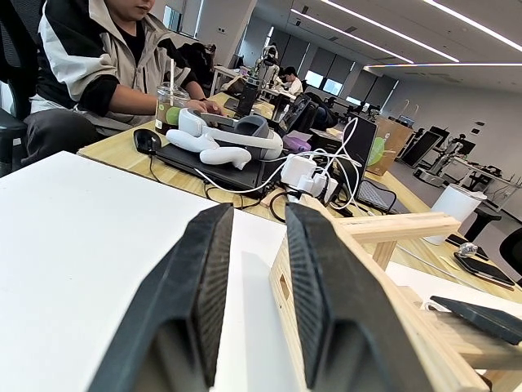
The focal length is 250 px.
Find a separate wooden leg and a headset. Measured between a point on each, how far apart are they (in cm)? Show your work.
Separate wooden leg: pixel (385, 249), depth ≈ 27.3 cm
Headset: pixel (250, 140), depth ≈ 68.1 cm
Offset in the image plane ≈ 27.5 cm
Depth offset = 68.1 − 27.3 = 40.8 cm
Total distance = √(offset in the image plane² + depth offset²) = √(27.5² + 40.8²) = 49.2 cm
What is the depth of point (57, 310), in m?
0.247
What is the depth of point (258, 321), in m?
0.312
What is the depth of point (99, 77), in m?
0.829
